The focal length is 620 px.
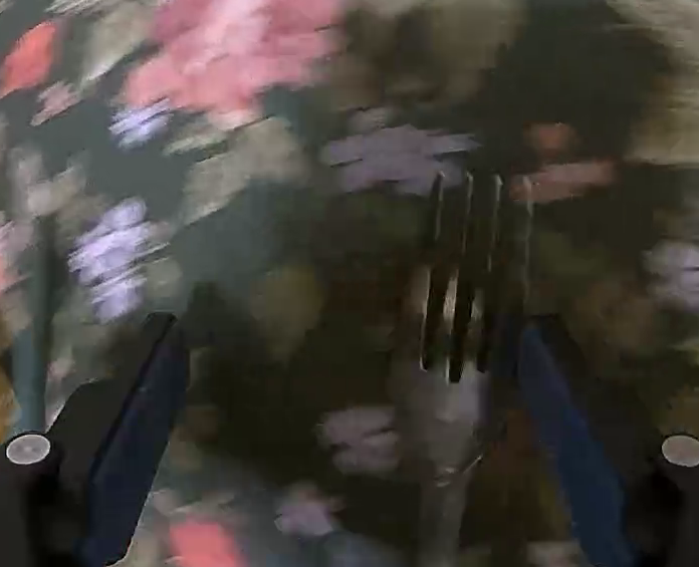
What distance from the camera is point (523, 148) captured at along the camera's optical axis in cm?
12.7

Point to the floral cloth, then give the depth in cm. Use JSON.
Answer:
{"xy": [252, 32], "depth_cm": 15.2}

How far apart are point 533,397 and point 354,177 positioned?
62 mm

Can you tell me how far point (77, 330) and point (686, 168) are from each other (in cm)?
14.9

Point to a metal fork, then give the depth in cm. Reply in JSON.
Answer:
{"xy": [468, 294], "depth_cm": 12.4}

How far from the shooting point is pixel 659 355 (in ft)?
0.382

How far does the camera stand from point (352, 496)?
0.121m

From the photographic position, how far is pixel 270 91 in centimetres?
14.6

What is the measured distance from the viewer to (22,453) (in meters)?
0.075

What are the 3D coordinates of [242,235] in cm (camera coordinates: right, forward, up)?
(-2.4, 13.8, 1.1)

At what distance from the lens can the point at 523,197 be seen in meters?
0.125

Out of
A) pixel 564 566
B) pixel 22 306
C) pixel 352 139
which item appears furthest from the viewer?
pixel 22 306

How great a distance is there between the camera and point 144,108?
0.511 ft

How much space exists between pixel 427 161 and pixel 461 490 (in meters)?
0.070

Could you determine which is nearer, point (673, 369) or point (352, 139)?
point (673, 369)

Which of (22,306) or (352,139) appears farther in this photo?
(22,306)

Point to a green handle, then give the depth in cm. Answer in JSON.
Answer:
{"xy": [30, 314], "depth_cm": 15.6}

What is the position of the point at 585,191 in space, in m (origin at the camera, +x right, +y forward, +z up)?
(0.050, 0.123, 0.018)

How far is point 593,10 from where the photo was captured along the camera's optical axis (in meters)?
0.129

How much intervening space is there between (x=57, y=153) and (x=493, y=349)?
0.426 feet
